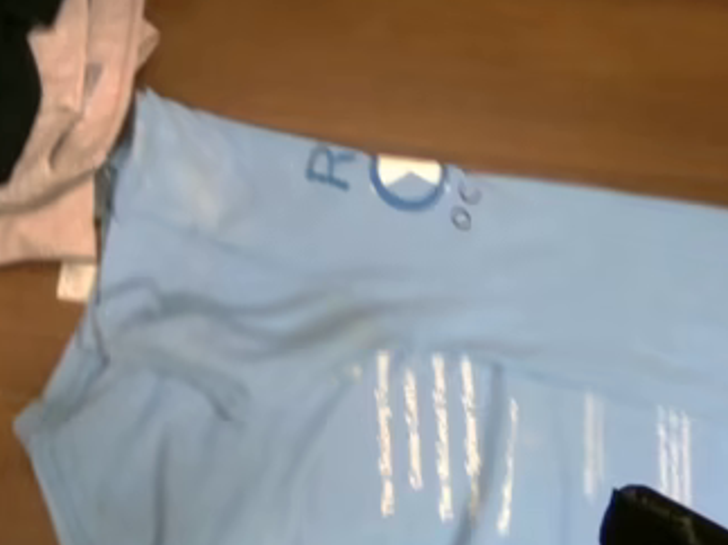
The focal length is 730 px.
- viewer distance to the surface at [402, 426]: 51.0 cm
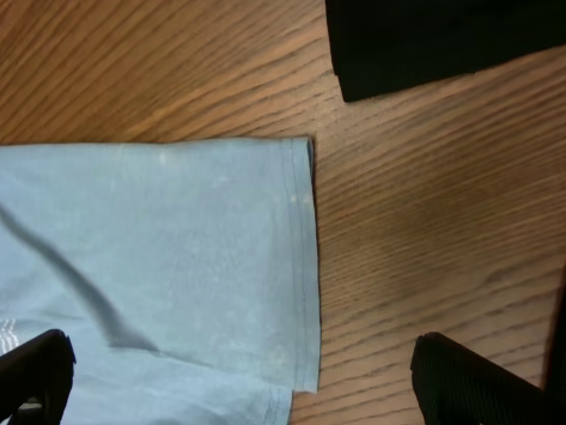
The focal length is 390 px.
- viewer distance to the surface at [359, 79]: 21.0 cm
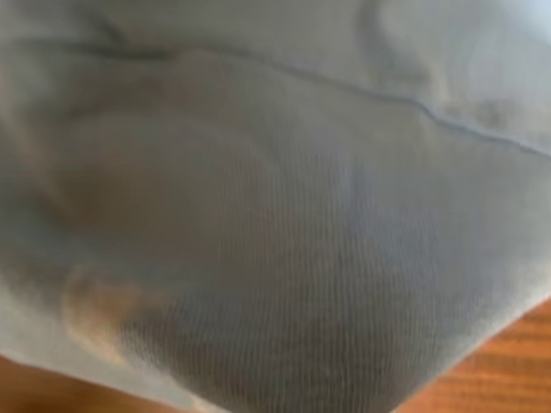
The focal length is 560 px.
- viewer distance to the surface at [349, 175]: 16.5 cm
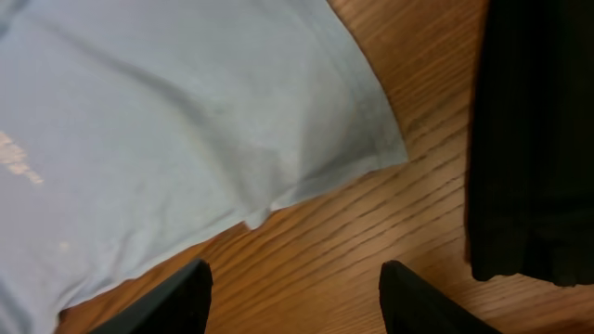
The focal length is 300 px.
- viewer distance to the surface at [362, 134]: 17.7 cm
